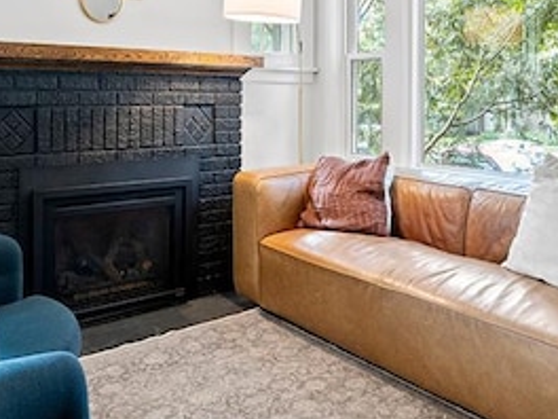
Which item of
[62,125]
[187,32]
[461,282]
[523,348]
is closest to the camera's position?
[523,348]

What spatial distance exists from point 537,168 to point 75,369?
2060 millimetres

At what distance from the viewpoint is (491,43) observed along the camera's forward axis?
3347 mm

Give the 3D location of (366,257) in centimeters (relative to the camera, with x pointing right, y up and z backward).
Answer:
(38, -19, -283)

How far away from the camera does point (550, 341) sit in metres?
2.03

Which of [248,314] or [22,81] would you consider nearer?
[22,81]

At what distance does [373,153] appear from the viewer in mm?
4001

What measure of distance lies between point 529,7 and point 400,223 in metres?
1.27

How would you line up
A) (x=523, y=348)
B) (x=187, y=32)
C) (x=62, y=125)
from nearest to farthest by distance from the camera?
1. (x=523, y=348)
2. (x=62, y=125)
3. (x=187, y=32)

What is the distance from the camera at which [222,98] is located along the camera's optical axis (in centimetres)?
359

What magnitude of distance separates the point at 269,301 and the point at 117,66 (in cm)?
139

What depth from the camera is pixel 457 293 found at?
2384mm

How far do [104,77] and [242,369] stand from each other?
153cm

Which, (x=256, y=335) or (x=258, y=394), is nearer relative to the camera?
(x=258, y=394)

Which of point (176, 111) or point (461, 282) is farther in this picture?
point (176, 111)

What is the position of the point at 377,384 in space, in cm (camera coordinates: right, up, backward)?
(38, -66, -261)

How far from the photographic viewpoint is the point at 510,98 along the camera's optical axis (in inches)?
130

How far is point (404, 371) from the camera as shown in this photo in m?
2.56

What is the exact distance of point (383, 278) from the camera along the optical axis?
103 inches

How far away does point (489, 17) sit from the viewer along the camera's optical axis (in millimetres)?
3321

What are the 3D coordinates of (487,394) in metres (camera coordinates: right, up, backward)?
(0.69, -0.60, -2.25)

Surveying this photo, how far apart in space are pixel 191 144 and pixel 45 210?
87 cm

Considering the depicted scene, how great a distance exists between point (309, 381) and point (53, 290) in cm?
133
